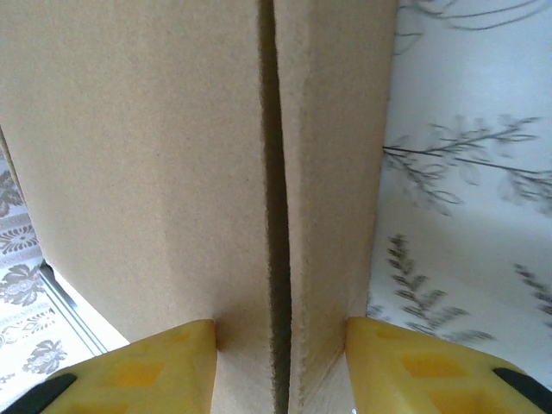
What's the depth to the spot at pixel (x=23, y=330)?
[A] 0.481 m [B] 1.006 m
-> A
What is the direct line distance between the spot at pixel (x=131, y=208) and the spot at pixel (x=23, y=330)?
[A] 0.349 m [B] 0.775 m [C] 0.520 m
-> C
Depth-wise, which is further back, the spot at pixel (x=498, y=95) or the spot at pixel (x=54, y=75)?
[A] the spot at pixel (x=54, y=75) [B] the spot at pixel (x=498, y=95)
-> A
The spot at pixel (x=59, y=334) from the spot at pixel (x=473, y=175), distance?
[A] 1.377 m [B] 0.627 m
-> B
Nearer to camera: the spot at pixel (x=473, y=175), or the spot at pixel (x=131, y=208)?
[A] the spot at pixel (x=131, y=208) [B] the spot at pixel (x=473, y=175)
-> B
